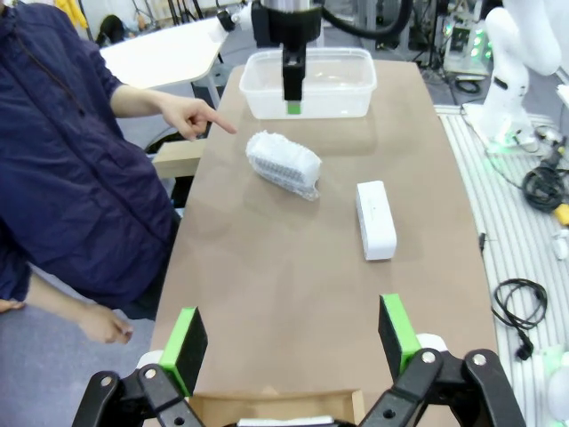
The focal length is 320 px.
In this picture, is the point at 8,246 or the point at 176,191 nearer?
the point at 8,246

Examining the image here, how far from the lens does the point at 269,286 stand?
21.77 inches

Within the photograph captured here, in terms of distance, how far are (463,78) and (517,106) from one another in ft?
6.009

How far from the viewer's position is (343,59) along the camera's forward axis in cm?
80.9

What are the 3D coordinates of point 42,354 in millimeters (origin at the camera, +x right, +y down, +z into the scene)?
(-1436, 797, 1379)

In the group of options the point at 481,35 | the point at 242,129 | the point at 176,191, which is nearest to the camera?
the point at 242,129

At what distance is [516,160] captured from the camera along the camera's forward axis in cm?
81.0

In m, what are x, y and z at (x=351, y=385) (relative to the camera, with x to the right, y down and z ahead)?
(0.098, 0.256, 0.443)

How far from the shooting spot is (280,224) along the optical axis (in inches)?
24.44

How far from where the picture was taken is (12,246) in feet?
1.407

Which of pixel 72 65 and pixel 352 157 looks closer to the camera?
pixel 72 65

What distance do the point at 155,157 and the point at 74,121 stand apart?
138.3 cm

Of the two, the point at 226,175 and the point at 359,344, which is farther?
the point at 226,175

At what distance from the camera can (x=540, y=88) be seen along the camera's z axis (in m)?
2.049

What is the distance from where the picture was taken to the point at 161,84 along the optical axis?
1000 mm

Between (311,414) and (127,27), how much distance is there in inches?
175.13

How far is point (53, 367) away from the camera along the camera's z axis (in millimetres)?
1335

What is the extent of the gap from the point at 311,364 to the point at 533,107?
2.618m

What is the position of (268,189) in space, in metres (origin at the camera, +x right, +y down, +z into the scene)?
(-0.041, -0.059, 0.671)

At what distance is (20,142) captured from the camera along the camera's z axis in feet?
1.200

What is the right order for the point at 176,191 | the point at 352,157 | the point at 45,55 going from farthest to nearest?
the point at 176,191, the point at 352,157, the point at 45,55

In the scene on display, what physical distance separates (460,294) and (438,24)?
8.217 ft

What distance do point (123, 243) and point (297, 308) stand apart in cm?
36.3
